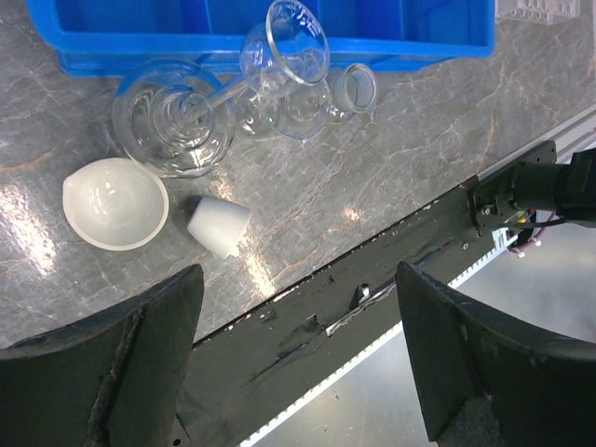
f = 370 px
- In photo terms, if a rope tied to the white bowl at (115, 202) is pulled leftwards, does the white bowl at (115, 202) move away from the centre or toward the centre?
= away from the centre
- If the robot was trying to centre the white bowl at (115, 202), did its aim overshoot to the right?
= yes
